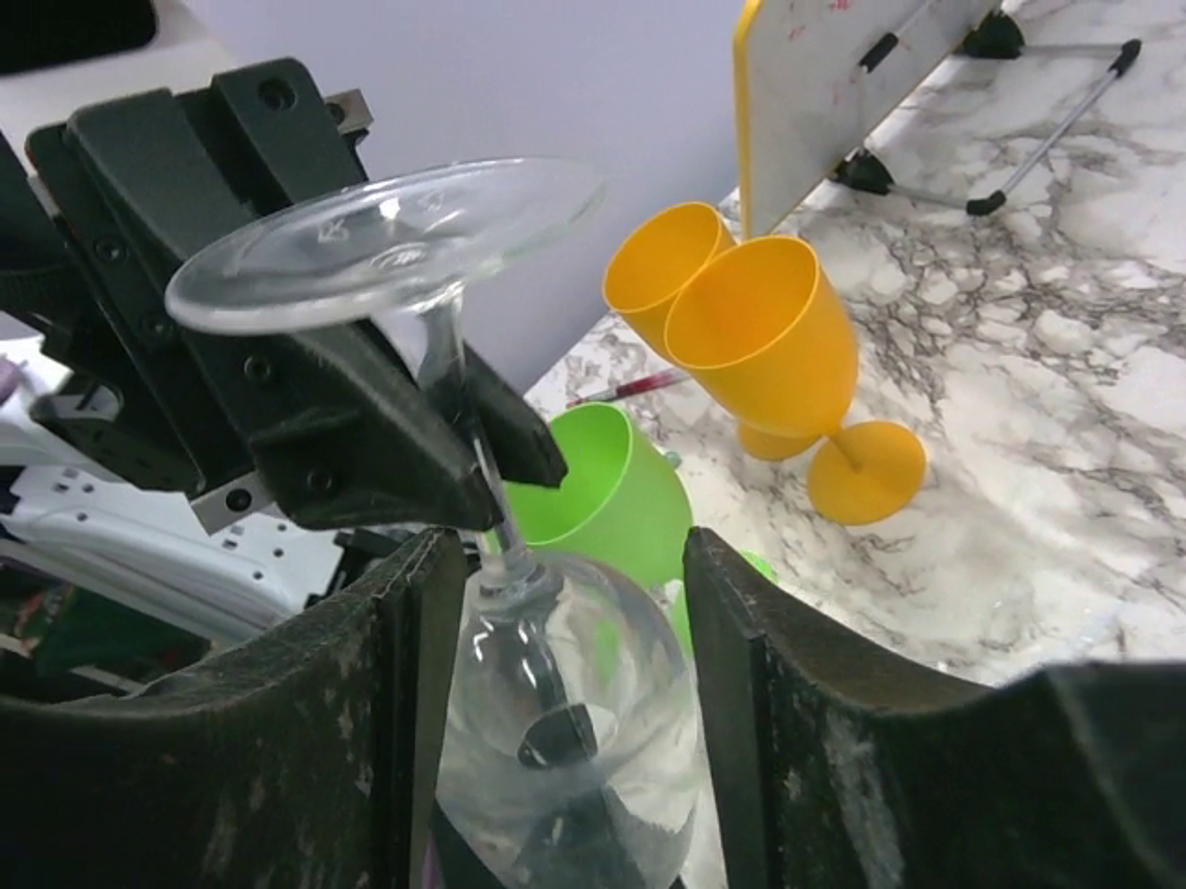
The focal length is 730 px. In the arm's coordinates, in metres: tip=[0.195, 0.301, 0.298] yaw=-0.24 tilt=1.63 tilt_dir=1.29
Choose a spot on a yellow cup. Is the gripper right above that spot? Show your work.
Yellow cup: at (660, 258)
Spot straight below the gripper: (570, 544)
Error right in the picture ≈ -0.032 m (measured parallel to the ground, though from here the point appears right of the landing spot)
Error up in the picture ≈ 0.310 m
Picture right, in the arm's axes = (cos(yaw), sin(yaw)) = (cos(-0.24), sin(-0.24)) = (0.971, -0.238)
Picture up, in the arm's axes = (-sin(yaw), cos(yaw)) = (0.238, 0.971)
Move = error right * picture right + error up * picture up = -0.032 * (0.971, -0.238) + 0.310 * (0.238, 0.971) = (0.043, 0.309) m
New position = tip + move = (0.195, 0.301) + (0.043, 0.309) = (0.238, 0.610) m
Length of the move = sqrt(0.043^2 + 0.309^2) = 0.312 m
Lined up (within 0.02 m)? 0.312 >= 0.02, so no
